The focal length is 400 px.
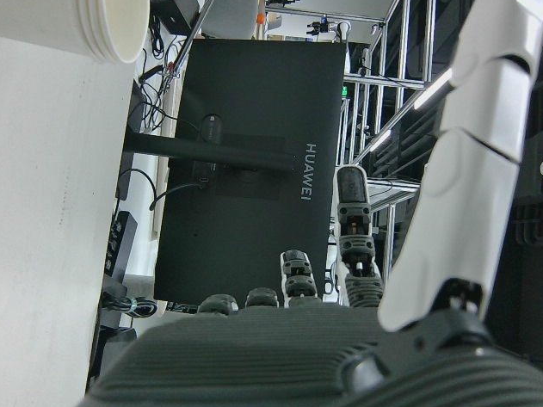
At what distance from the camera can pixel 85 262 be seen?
0.51 metres

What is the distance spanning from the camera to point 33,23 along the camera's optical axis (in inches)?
9.45

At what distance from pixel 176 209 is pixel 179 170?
76mm

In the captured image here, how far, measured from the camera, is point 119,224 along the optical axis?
0.79 m

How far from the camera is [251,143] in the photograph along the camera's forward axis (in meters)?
0.76

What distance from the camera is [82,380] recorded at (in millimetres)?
539

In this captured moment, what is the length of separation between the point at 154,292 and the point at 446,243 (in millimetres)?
744

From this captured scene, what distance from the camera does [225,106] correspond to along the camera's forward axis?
2.560 feet

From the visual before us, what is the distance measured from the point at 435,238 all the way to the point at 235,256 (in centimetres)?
67.1

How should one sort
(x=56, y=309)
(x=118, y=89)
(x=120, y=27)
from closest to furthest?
1. (x=120, y=27)
2. (x=56, y=309)
3. (x=118, y=89)

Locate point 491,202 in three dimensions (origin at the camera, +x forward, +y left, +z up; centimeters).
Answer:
(8.2, -4.6, 0.0)

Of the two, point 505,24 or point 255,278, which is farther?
point 255,278

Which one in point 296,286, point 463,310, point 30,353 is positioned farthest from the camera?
point 30,353

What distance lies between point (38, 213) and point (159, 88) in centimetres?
61.3

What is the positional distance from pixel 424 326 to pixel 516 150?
1.67 inches

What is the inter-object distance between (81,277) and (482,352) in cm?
51.9

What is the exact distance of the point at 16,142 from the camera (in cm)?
35.4

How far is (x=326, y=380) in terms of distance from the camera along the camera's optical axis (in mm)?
80

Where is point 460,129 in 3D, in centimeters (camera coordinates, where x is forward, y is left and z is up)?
(8.8, -4.2, 1.6)

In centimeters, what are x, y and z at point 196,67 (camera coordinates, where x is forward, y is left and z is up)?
(80.6, 15.1, 27.4)

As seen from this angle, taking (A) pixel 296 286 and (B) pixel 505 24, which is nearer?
(B) pixel 505 24

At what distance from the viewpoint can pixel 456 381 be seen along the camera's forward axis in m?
0.07

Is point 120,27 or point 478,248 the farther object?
point 120,27
